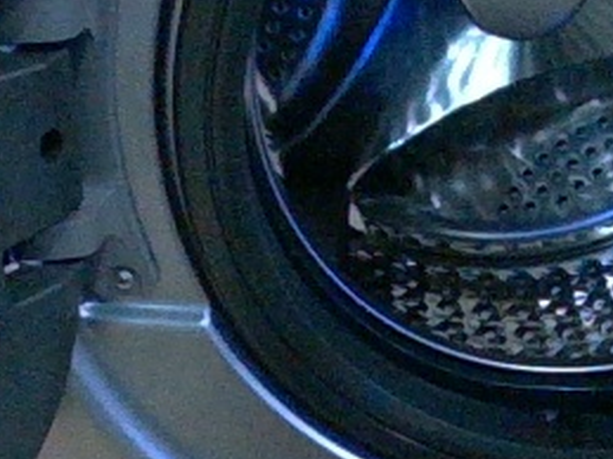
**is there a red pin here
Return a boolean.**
false

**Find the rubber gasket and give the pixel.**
226,268

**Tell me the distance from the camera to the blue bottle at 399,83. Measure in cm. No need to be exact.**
can't see any blue bottle

